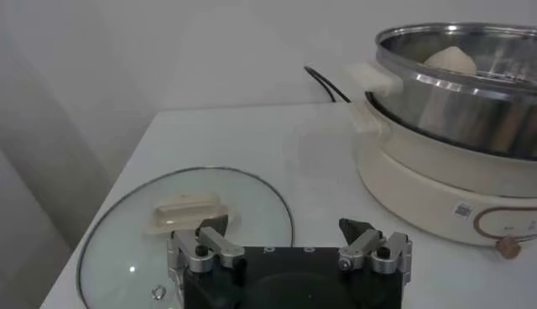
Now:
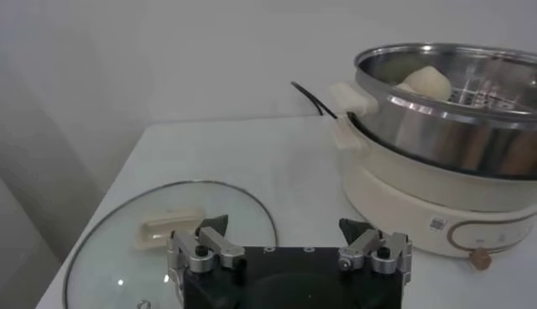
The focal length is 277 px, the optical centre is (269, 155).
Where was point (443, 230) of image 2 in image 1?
[469, 217]
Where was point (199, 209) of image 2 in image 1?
[213, 194]
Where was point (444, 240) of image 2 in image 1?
[470, 227]
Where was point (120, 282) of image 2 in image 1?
[132, 269]
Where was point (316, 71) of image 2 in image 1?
[330, 56]
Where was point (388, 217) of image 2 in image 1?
[409, 204]
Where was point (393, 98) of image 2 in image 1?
[418, 76]
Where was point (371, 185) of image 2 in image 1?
[391, 171]
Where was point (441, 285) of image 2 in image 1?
[466, 274]
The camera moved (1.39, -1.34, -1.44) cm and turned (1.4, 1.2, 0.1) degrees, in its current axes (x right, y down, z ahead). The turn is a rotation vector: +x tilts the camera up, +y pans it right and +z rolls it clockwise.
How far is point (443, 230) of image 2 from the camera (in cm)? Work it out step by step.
Same point in image 1: (469, 217)
Lens distortion: small
Without the rotation = (469, 217) rotated by (-1.4, -1.2, -0.1) degrees = (462, 223)
Shift in x = 462 - 443 = 19 px
Pixels from centre = 462 - 269 = 193 px
Depth = (focal length * move right - pixels from centre * move ahead) / shift = (277 * 1.39 - 193 * (-1.44)) / 19 = (385.03 - (-277.92)) / 19 = 662.95 / 19 = 34.9 cm
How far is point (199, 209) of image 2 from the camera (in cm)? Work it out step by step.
Same point in image 1: (213, 194)
Lens distortion: small
Without the rotation = (213, 194) rotated by (-1.4, -1.2, -0.1) degrees = (207, 201)
Shift in x = 207 - 199 = 8 px, too small to triangulate
Estimated depth ≈ 38.1 cm
